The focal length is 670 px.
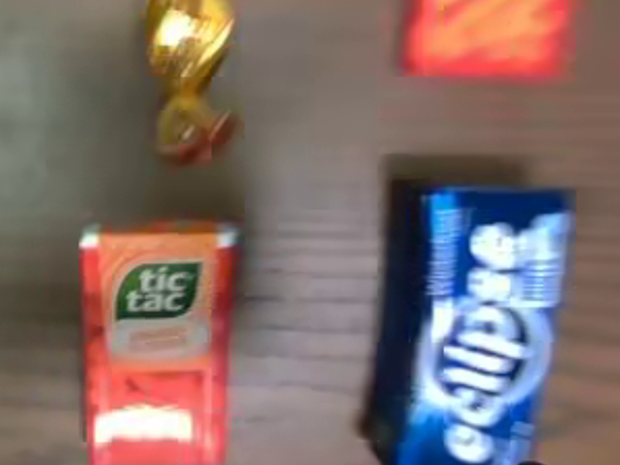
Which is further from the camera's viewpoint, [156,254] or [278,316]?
[278,316]

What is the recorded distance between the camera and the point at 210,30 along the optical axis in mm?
168

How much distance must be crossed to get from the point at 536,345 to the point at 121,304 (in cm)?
10.3

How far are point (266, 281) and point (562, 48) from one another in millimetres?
102

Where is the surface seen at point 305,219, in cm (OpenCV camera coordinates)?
(-0.2, -0.4, 18.8)

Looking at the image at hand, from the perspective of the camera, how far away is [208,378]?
0.176 m

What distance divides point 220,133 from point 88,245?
0.151ft

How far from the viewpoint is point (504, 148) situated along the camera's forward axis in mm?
201

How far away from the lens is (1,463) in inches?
6.79

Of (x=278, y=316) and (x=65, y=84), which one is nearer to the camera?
(x=65, y=84)

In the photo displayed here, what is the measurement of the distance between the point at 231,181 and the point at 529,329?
3.23 inches

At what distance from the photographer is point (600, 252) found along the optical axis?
214mm

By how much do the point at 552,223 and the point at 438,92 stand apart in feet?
0.151

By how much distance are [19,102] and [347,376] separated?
118 mm

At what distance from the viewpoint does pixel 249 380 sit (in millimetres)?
190

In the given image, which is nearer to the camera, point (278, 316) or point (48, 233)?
point (48, 233)

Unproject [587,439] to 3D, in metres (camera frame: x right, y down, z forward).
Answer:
(0.082, 0.063, 0.224)

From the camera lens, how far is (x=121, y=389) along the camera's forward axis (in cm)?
16.9

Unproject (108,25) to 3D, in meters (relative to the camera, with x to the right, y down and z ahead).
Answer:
(-0.051, -0.052, 0.165)

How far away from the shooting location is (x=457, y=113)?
19.6 centimetres

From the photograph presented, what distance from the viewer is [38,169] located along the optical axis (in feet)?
0.540
